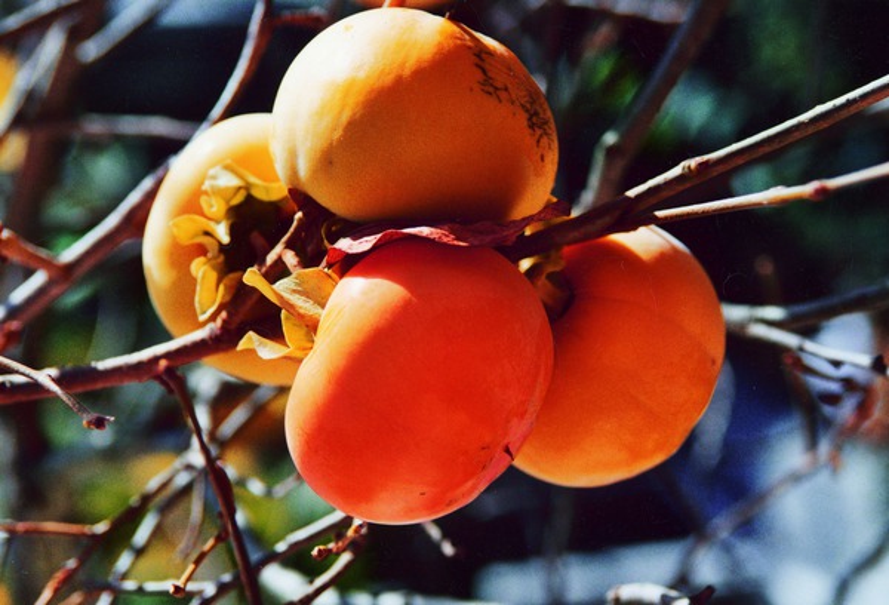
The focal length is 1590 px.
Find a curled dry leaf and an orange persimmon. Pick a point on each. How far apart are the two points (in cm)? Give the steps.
Curled dry leaf: at (442, 233), depth ≈ 39.1 cm
Orange persimmon: at (414, 123), depth ≈ 40.5 cm
Offset in the image plane ≈ 2.9 cm
Depth offset = 40.5 - 39.1 = 1.4 cm
Straight-line distance = √(offset in the image plane² + depth offset²) = √(2.9² + 1.4²) = 3.2 cm
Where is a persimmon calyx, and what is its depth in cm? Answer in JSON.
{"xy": [230, 232], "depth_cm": 45.1}
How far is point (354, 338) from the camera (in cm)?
38.5
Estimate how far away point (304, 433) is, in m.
0.391
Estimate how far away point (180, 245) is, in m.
0.474
